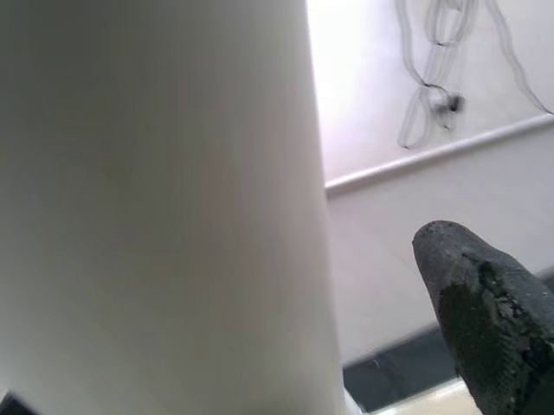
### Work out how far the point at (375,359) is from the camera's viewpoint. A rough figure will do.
About 85 centimeters from the camera.

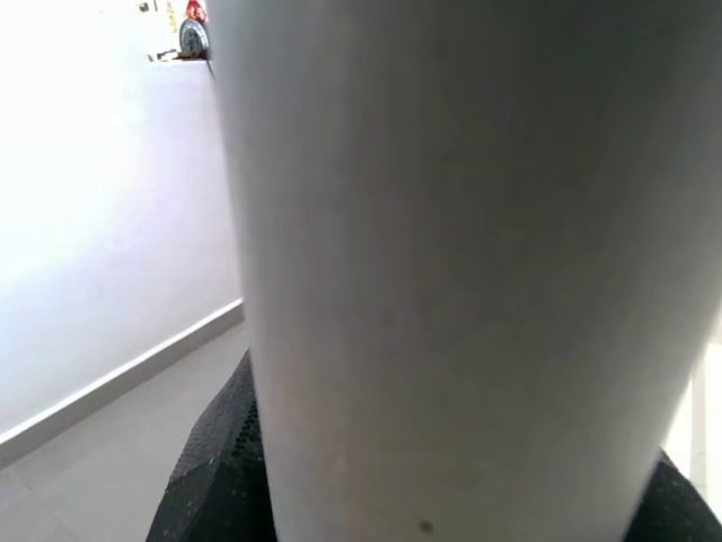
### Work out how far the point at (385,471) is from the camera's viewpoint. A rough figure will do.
About 6 centimeters from the camera.

